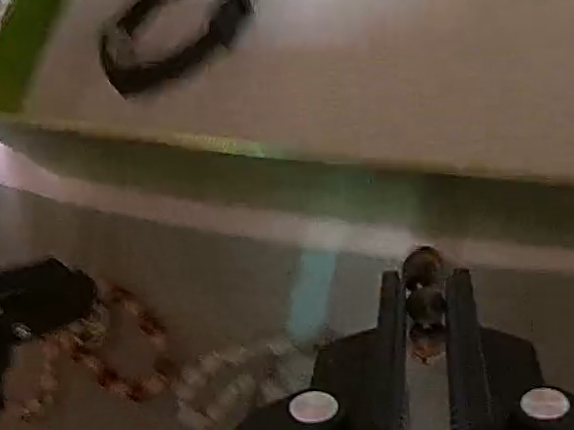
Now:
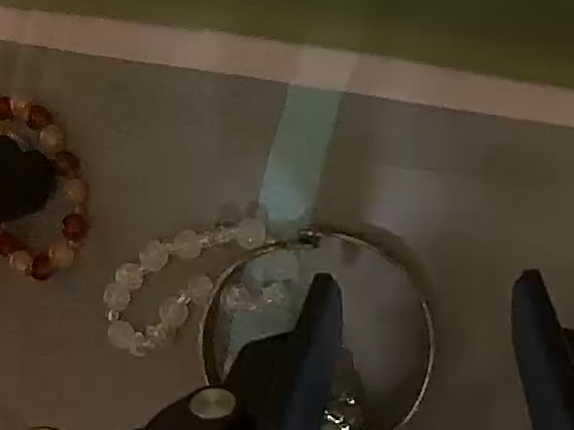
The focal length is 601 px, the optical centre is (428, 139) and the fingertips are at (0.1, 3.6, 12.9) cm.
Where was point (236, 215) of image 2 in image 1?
[269, 335]
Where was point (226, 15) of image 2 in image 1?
[254, 197]
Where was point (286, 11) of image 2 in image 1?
[297, 194]
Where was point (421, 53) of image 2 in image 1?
[392, 221]
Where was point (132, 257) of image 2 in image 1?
[195, 362]
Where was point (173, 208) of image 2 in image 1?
[222, 331]
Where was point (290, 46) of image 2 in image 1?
[301, 218]
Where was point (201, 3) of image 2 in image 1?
[237, 190]
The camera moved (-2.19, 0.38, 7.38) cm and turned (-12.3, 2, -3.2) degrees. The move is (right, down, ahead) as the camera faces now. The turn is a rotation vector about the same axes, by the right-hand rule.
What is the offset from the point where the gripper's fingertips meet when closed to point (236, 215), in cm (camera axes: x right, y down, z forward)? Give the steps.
In image 1: (269, 335)
Lens distortion: too large to triangulate
Depth ≈ 15.0 cm
Right of the camera ≈ -5.0 cm
Down from the camera ≈ 2.0 cm
Offset = (right, down, depth) − fingertips = (-5.0, 2.0, 15.0) − (0.1, 3.6, 12.9) = (-5.1, -1.6, 2.1) cm
Would the fingertips close on that exact spot? no
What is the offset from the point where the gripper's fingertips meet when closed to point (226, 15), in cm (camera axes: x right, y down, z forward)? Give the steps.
In image 1: (254, 197)
Lens distortion: too large to triangulate
Depth ≈ 14.4 cm
Right of the camera ≈ -5.1 cm
Down from the camera ≈ -3.2 cm
Offset = (right, down, depth) − fingertips = (-5.1, -3.2, 14.4) − (0.1, 3.6, 12.9) = (-5.2, -6.8, 1.5) cm
Would the fingertips close on that exact spot? no
